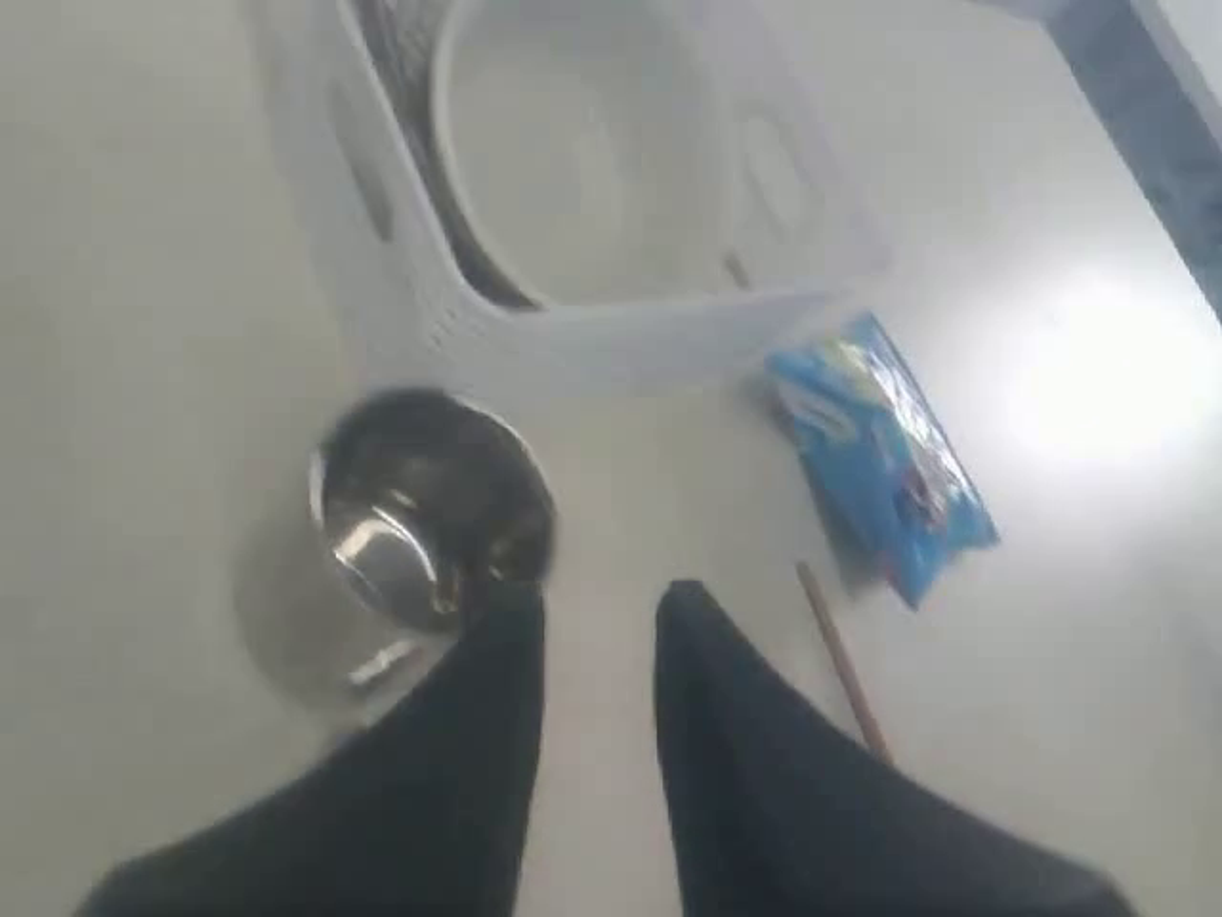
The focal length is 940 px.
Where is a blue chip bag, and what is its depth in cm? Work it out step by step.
Location: (871, 440)
Edges: (813, 343), (941, 571)
Span in the image = √((941 - 813)² + (571 - 343)²) = 261 px
Actual span ≈ 11.6 cm
Depth = focal length · actual span / span in the image = 940 · 11.6 / 261 = 41.8 cm
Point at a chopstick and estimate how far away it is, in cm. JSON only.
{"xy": [846, 673], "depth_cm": 40.6}
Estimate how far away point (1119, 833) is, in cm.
45.4
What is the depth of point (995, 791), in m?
0.422
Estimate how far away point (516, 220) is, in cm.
31.6
